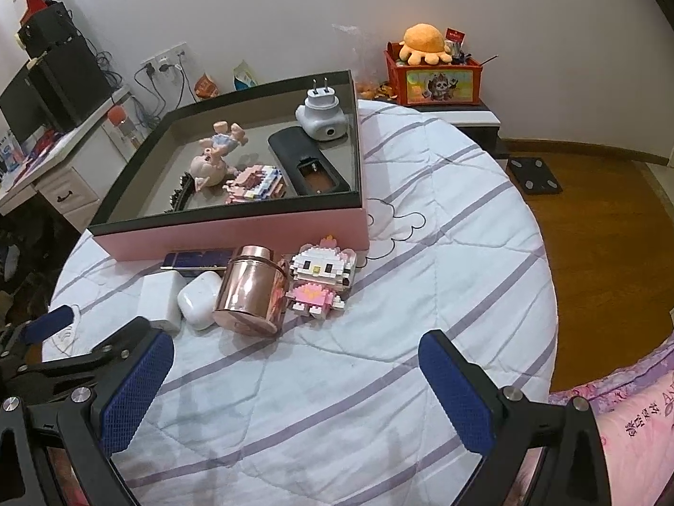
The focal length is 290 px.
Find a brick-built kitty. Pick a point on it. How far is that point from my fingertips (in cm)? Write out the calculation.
Where the fingertips would meet: pixel (296, 330), depth ≈ 12.9 cm
Brick-built kitty: pixel (322, 269), depth ≈ 19.8 cm
Forward = object depth - fingertip depth = 19.8 - 12.9 = 6.9 cm
Right of the fingertips ≈ 1.8 cm
Down from the fingertips ≈ -2.3 cm
Straight-line distance = sqrt(forward^2 + right^2 + down^2) = sqrt(6.9^2 + 1.8^2 + (-2.3)^2) = 7.5 cm
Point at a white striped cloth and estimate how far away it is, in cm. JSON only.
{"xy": [319, 433], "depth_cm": 15.3}
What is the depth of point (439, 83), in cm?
79.8
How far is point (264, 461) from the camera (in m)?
0.148
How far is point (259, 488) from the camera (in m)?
0.137
